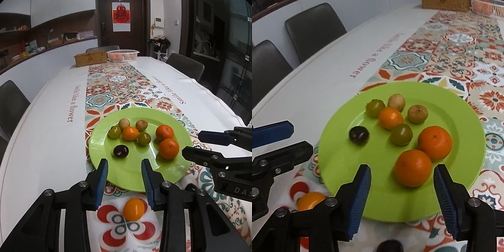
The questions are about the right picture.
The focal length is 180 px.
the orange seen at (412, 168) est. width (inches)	1.5
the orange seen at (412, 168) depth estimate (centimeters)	17.0
